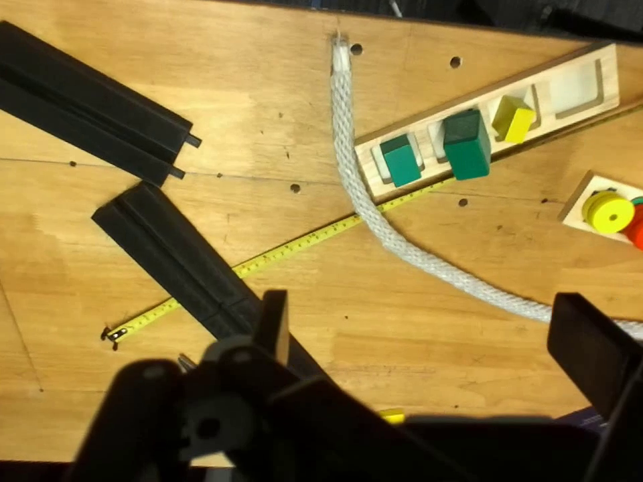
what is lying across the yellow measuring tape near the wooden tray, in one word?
rope

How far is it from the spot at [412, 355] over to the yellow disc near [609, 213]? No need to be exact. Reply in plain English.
About 26 centimeters apart.

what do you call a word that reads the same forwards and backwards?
it's called a palindrome.

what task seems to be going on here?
probably a robot handling tabletop objects

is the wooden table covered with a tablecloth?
no, it's bare wood

